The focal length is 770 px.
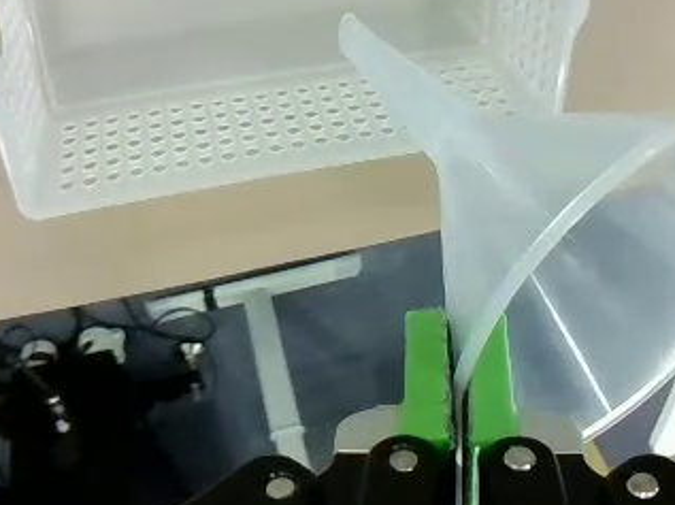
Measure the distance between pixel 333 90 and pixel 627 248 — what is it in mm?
281

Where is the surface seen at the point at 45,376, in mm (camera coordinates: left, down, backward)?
(648, 281, -1615)

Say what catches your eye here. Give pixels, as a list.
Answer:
- translucent funnel [605, 224]

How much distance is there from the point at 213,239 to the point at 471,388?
395 millimetres

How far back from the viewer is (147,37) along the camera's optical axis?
39.6 cm

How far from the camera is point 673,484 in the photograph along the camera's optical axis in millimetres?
97

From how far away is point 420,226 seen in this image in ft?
1.765

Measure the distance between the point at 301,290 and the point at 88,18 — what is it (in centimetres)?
145.1

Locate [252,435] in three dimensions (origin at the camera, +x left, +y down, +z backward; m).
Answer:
(0.243, 0.512, -2.106)

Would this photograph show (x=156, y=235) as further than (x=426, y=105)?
Yes

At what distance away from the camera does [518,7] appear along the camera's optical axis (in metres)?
0.404

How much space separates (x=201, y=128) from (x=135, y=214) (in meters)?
0.098

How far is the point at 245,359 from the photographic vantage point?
187.8cm

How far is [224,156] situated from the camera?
387 mm

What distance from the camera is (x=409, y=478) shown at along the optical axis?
10.3cm

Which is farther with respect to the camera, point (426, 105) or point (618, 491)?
point (426, 105)

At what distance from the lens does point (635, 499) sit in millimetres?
96

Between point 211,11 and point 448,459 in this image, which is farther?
point 211,11
